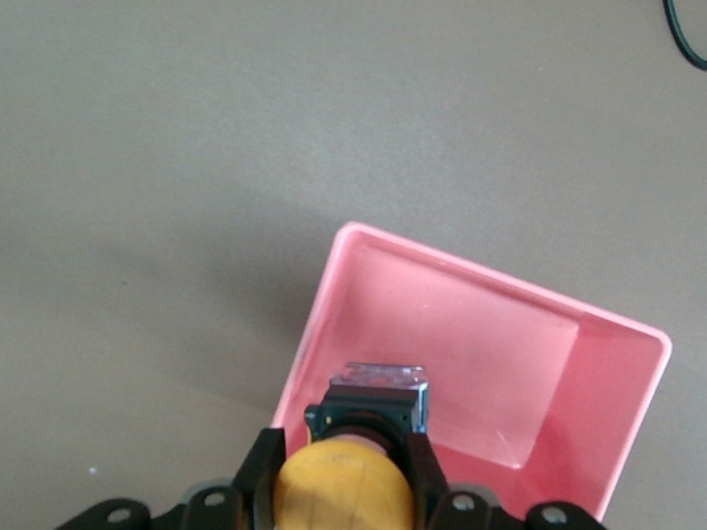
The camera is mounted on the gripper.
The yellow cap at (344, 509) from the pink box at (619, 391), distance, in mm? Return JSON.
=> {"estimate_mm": 151}
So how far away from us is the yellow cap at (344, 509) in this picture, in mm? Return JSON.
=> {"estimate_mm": 131}
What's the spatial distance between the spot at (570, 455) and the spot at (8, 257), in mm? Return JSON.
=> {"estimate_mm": 306}
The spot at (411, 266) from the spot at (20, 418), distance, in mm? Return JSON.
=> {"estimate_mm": 228}
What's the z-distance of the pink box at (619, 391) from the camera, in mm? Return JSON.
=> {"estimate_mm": 221}
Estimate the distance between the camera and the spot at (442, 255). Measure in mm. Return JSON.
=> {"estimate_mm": 206}
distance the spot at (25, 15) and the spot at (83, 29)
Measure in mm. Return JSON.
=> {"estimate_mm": 29}
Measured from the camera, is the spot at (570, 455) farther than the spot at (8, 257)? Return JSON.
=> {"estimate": false}
